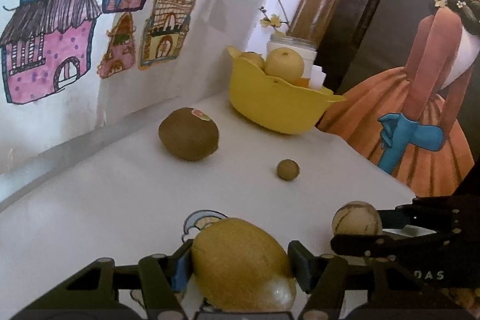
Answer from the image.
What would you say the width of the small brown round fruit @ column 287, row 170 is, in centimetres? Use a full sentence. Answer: The real width of the small brown round fruit @ column 287, row 170 is roughly 3.0 centimetres.
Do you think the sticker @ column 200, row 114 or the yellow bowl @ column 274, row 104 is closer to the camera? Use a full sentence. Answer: Checking the sticker @ column 200, row 114 against the yellow bowl @ column 274, row 104, the one with less depth is the sticker.
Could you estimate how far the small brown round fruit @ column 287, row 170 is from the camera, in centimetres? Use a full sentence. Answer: The estimated depth of the small brown round fruit @ column 287, row 170 from the camera is 29.7 centimetres.
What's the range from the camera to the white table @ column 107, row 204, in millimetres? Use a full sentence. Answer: The distance from the camera to the white table @ column 107, row 204 is 176 millimetres.
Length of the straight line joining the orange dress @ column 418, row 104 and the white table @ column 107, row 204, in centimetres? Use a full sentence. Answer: distance from the orange dress @ column 418, row 104 to the white table @ column 107, row 204 is roughly 82.9 centimetres
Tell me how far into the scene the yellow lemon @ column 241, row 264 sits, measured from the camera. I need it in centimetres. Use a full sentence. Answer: The z-distance from the camera to the yellow lemon @ column 241, row 264 is 12.4 centimetres.
